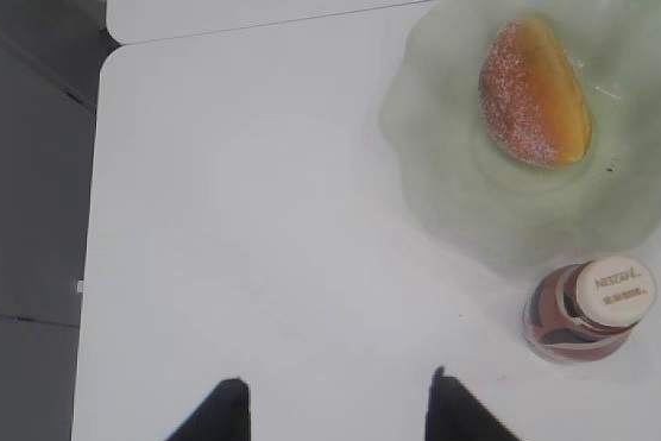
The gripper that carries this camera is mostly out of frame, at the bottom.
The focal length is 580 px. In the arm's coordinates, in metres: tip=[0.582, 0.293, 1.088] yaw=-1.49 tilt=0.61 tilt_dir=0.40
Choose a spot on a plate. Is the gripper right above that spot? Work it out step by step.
Plate: at (636, 54)
Going straight down, the gripper lands at: (426, 400)
Gap right in the image ≈ 0.154 m
Gap up in the image ≈ 0.239 m
Image right, in the arm's axes = (cos(yaw), sin(yaw)) = (cos(-1.49), sin(-1.49)) = (0.081, -0.997)
Image up, in the arm's axes = (-sin(yaw), cos(yaw)) = (0.997, 0.081)
Move = gap right · image right + gap up · image up = 0.154 · (0.081, -0.997) + 0.239 · (0.997, 0.081) = (0.251, -0.134) m
Goal = tip + move = (0.582, 0.293) + (0.251, -0.134) = (0.833, 0.159) m
Distance to move = √(0.251² + (-0.134)²) = 0.285 m
Lined up (within 0.02 m)? 0.285 ≥ 0.02, so no
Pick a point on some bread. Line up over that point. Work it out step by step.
Bread: at (530, 92)
Going straight down, the gripper lands at: (426, 400)
Gap right in the image ≈ 0.079 m
Gap up in the image ≈ 0.203 m
Image right, in the arm's axes = (cos(yaw), sin(yaw)) = (cos(-1.49), sin(-1.49)) = (0.081, -0.997)
Image up, in the arm's axes = (-sin(yaw), cos(yaw)) = (0.997, 0.081)
Move = gap right · image right + gap up · image up = 0.079 · (0.081, -0.997) + 0.203 · (0.997, 0.081) = (0.209, -0.062) m
Goal = tip + move = (0.582, 0.293) + (0.209, -0.062) = (0.791, 0.231) m
Distance to move = √(0.209² + (-0.062)²) = 0.218 m
Lined up to begin with (within 0.02 m)? 0.218 ≥ 0.02, so no
